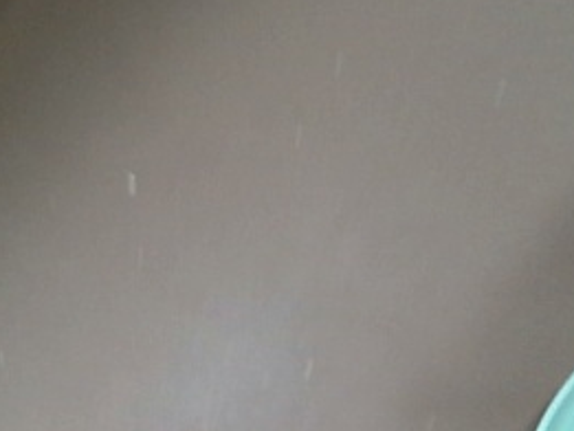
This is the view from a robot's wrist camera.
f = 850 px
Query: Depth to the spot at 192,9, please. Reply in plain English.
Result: It's about 0.415 metres away.
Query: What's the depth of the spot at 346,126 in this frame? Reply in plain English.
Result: The spot at 346,126 sits about 0.396 metres away.
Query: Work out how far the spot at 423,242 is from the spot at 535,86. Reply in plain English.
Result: I'd say 0.080 metres.
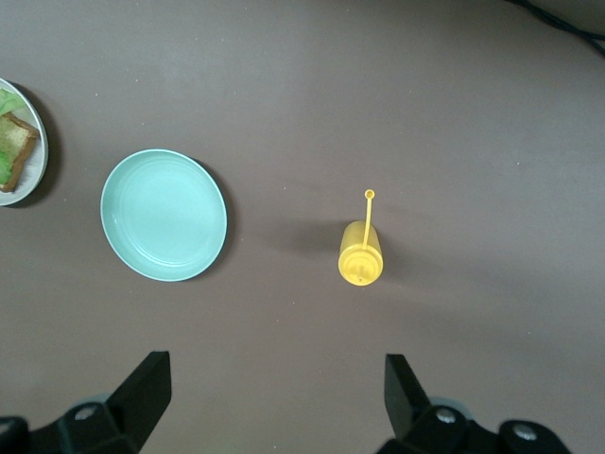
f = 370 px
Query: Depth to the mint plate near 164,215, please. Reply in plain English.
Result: It's about 0.561 metres away.
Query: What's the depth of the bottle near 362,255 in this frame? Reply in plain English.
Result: The bottle near 362,255 sits about 0.379 metres away.
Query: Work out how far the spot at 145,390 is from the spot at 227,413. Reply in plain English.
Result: I'd say 0.566 metres.
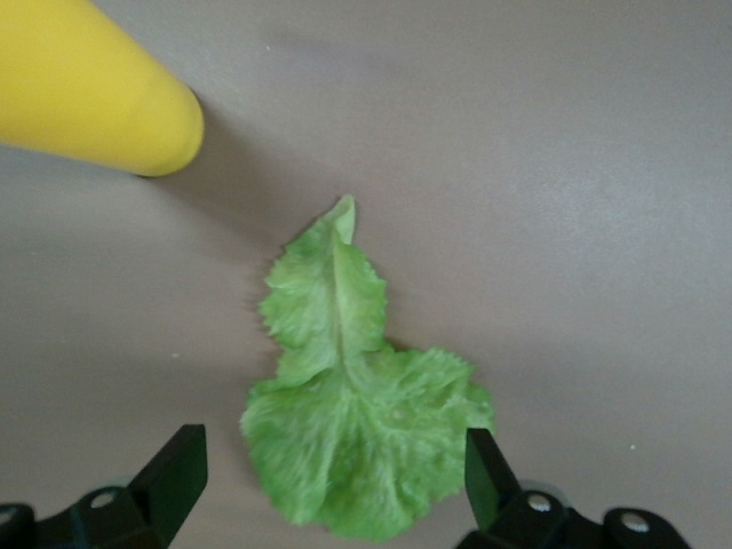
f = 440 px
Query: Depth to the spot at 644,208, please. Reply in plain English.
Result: It's about 0.224 metres away.
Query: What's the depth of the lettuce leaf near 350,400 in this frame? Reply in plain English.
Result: The lettuce leaf near 350,400 sits about 0.210 metres away.
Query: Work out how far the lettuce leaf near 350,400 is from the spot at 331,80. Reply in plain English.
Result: I'd say 0.151 metres.
